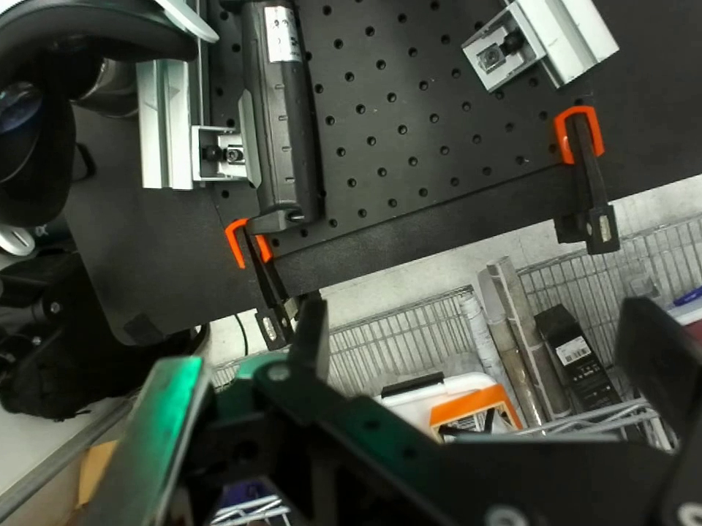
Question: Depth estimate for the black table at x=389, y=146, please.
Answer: Looks like 41.6 centimetres.

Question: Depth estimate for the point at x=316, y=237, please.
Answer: Looks like 44.0 centimetres.

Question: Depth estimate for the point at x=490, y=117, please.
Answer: Looks like 39.9 centimetres.

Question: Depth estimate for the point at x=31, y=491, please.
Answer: Looks like 96.3 centimetres.

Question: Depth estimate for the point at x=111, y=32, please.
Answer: Looks like 32.3 centimetres.

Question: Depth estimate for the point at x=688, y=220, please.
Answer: Looks like 100.8 centimetres.

